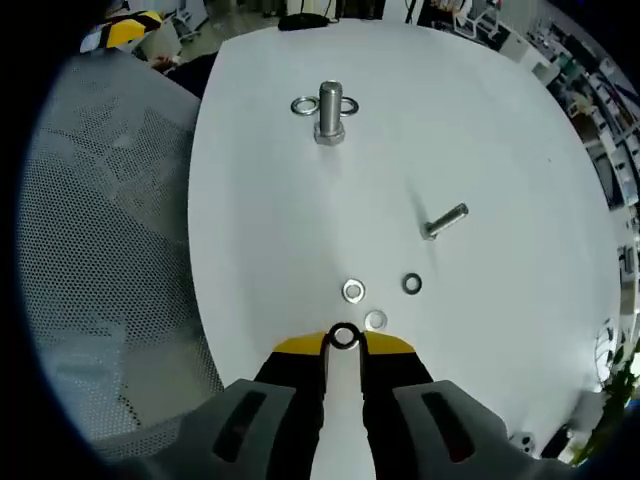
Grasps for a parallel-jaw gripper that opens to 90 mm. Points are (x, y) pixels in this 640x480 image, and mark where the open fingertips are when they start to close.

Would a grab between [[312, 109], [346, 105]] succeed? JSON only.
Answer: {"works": true}

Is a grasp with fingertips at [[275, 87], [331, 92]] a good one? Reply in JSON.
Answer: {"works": false, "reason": "misses"}

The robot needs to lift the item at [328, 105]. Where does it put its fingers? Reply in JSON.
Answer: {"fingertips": [[315, 104], [347, 115]]}

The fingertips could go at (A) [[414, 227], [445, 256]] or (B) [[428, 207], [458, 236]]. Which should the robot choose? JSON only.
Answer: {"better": "B", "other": "misses"}

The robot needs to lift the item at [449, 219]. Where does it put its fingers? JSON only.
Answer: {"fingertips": [[436, 207], [452, 235]]}

